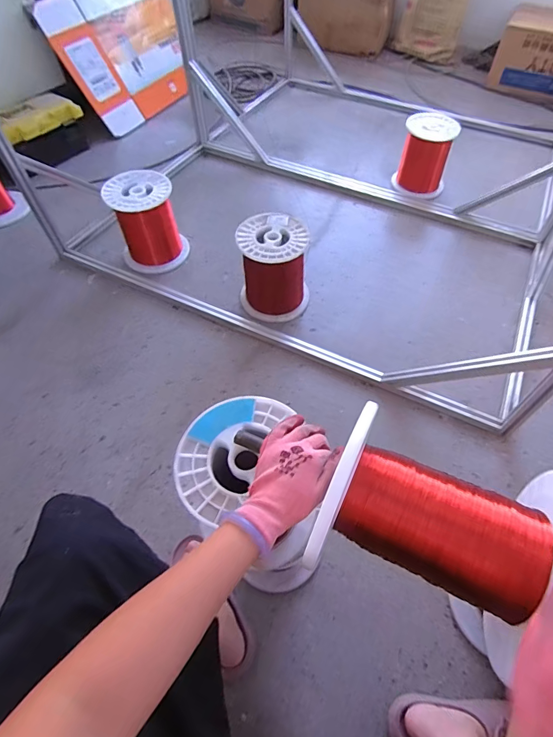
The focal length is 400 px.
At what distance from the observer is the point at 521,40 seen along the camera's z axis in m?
1.853

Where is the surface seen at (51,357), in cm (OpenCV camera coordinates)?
(-60.5, -3.1, 113.0)

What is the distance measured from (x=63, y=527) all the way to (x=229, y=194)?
140.9cm

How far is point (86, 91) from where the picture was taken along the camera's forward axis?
5.436 ft

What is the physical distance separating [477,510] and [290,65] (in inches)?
92.08

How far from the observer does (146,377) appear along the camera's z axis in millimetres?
1088

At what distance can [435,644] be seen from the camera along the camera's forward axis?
743mm

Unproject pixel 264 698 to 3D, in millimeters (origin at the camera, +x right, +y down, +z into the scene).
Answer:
(-19, 574, 712)

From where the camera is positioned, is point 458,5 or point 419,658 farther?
point 458,5

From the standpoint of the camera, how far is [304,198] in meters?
1.527

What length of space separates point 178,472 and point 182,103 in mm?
1992

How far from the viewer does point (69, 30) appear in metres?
1.599

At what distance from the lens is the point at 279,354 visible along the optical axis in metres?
1.122

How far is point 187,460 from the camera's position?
505 mm

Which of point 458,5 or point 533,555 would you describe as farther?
point 458,5

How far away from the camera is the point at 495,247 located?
4.427 ft

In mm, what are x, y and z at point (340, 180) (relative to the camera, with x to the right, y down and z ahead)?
(259, -751, 1558)

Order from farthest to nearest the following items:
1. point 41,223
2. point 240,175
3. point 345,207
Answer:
point 240,175 → point 345,207 → point 41,223

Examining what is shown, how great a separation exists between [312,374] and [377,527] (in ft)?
2.253

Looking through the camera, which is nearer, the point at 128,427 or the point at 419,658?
the point at 419,658

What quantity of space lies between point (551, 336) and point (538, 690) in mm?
1076

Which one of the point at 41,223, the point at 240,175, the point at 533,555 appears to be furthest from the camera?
the point at 240,175

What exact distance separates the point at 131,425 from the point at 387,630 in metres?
0.716
